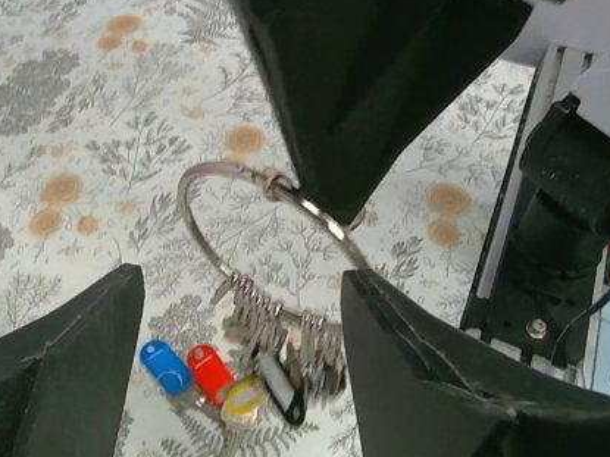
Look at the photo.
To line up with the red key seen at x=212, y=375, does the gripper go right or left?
Left
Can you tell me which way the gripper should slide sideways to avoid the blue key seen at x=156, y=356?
Right
